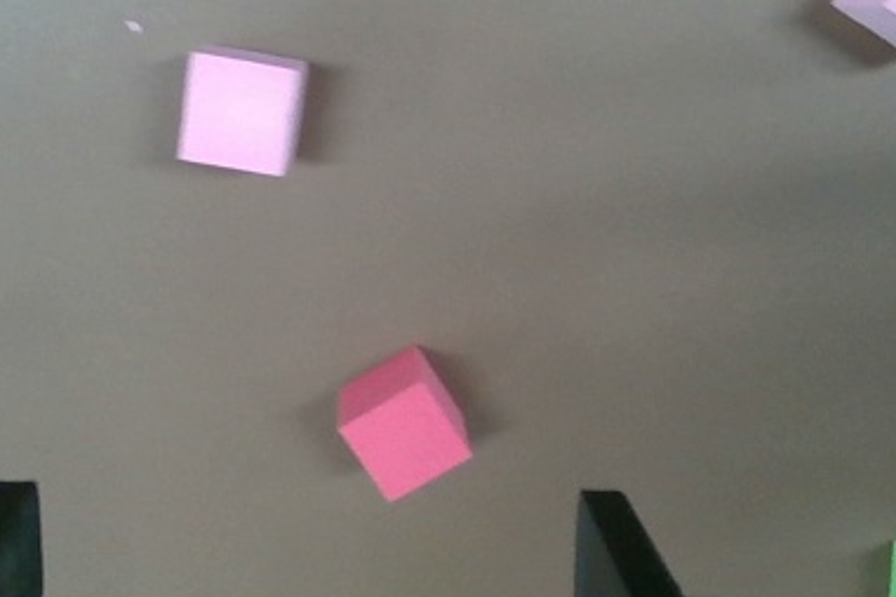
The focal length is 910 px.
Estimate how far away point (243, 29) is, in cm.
56.3
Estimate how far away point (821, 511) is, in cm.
63.2
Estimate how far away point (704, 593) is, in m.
0.65
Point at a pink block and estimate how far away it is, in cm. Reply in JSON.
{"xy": [398, 414], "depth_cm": 55.5}
